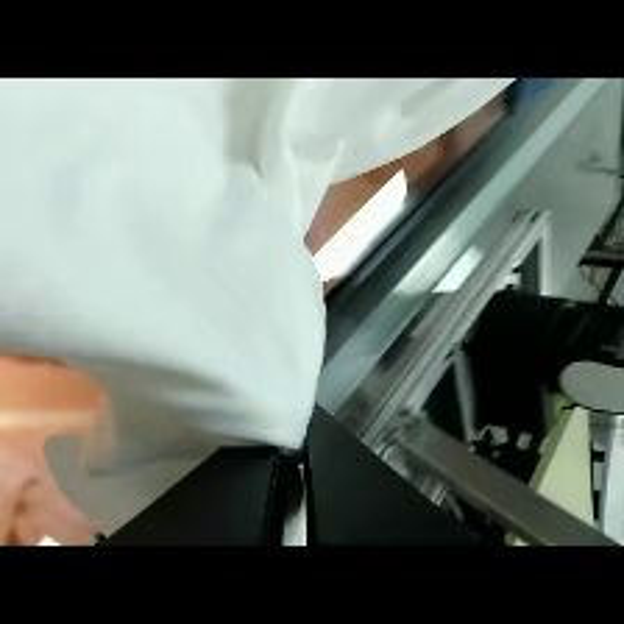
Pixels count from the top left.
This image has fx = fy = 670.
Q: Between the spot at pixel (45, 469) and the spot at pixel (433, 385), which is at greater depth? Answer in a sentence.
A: In this photo, of the spot at pixel (45, 469) and the spot at pixel (433, 385), the more distant one is the spot at pixel (433, 385).
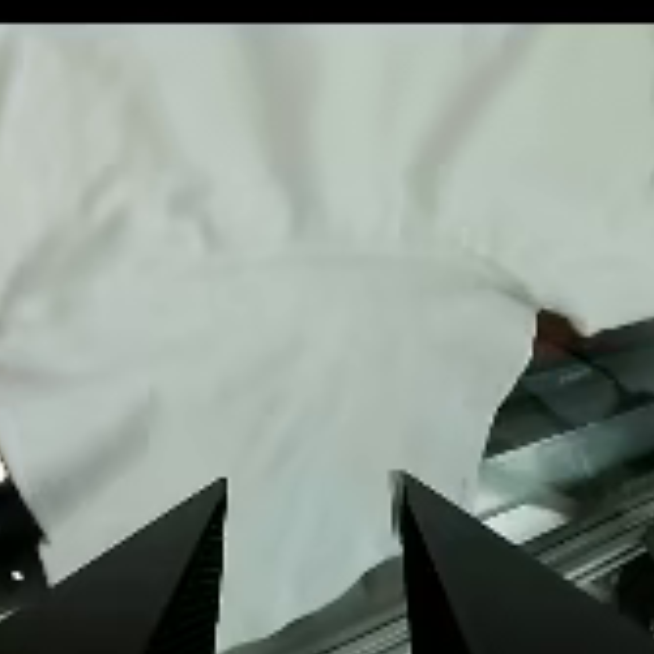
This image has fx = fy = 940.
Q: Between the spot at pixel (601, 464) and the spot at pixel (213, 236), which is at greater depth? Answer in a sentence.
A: In this photo, of the spot at pixel (601, 464) and the spot at pixel (213, 236), the more distant one is the spot at pixel (601, 464).
